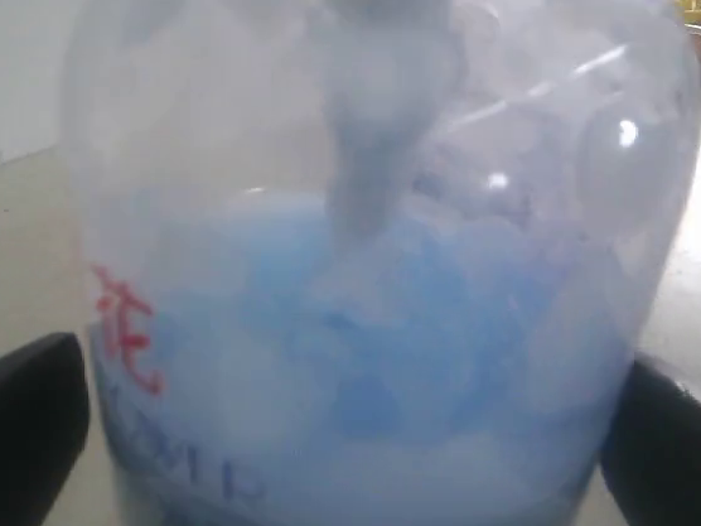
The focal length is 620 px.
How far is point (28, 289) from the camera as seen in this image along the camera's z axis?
0.986 feet

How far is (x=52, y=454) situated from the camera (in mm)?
108

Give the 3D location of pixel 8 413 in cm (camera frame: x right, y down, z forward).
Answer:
(-5.1, 2.2, 9.4)

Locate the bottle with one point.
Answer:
(364, 294)

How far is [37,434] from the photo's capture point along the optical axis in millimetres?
103

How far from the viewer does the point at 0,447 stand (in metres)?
0.093

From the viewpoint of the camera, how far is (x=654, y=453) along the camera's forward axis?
0.099 meters

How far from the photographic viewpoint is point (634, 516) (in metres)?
0.106

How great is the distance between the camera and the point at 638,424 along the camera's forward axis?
10.4cm

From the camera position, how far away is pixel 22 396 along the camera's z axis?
0.097m

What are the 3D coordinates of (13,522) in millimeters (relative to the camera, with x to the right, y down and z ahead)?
(-52, 40, 98)

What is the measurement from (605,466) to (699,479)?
0.030 m

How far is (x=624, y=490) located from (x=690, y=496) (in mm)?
19
